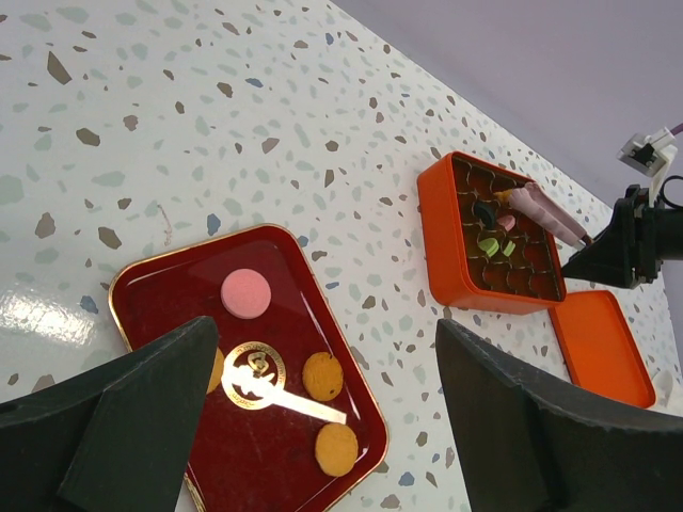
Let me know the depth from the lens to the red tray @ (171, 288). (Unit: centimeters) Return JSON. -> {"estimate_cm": 34.0}
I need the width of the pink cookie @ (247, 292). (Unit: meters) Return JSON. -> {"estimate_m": 0.044}
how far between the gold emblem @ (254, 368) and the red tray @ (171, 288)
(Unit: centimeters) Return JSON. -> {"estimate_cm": 9.6}
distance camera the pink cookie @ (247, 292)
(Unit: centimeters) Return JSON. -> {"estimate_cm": 36.4}
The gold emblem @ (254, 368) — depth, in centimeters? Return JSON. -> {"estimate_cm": 35.1}
